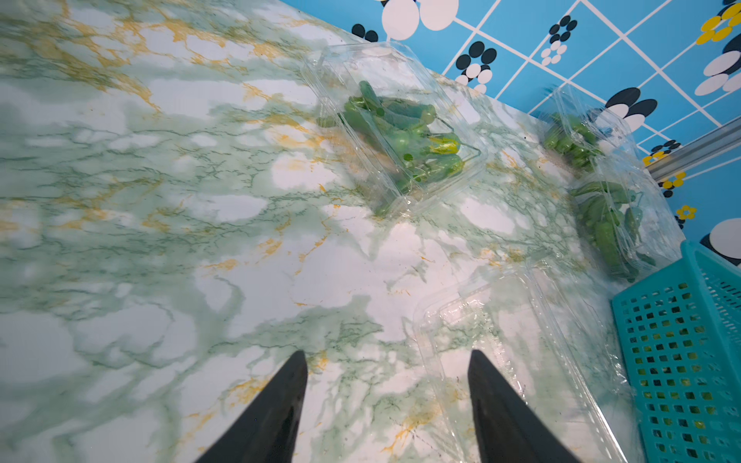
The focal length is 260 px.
the teal basket at (677, 312) offset from the jaw tips along pointing direction: 14.2cm
lateral gap from the jaws to the container at (405, 142): 2.2cm to the right
jaw tips to the container at (405, 142) forward along the gripper's pointing direction: 18.8cm
L/R of the teal basket at (677, 312) w.r.t. gripper: right
TCP vertical move in camera frame for the container at (405, 142): up
